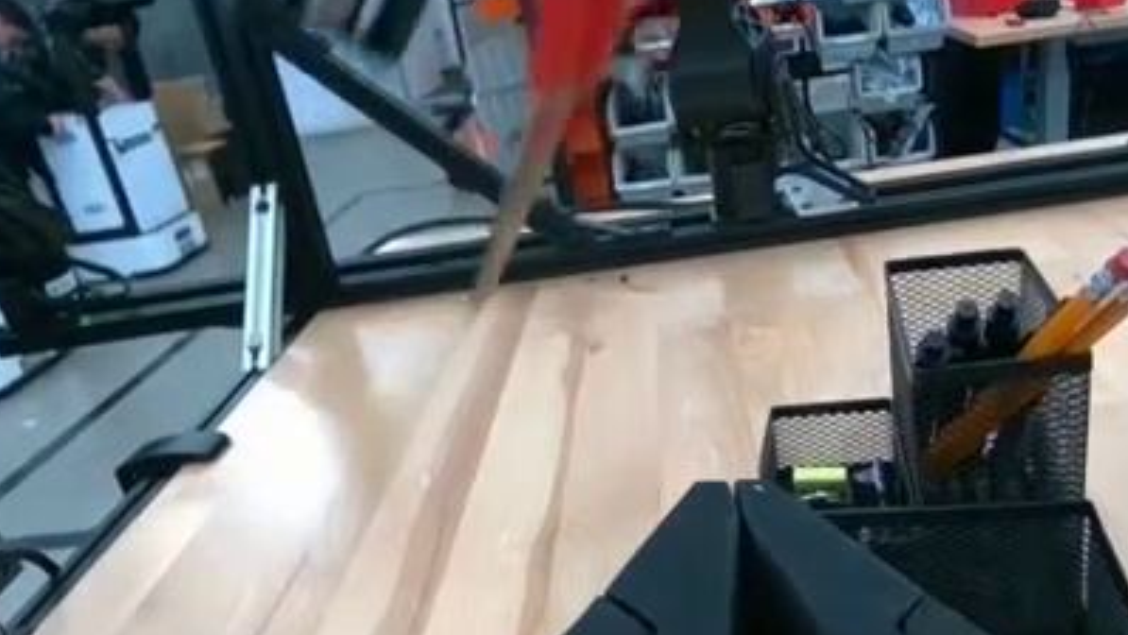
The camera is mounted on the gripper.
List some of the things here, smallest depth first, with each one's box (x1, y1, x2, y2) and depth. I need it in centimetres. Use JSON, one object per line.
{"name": "black mesh desk organizer", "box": [884, 249, 1091, 505], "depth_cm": 28.9}
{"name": "black pen", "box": [983, 289, 1032, 502], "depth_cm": 29.7}
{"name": "black pen", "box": [935, 298, 989, 431], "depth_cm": 30.7}

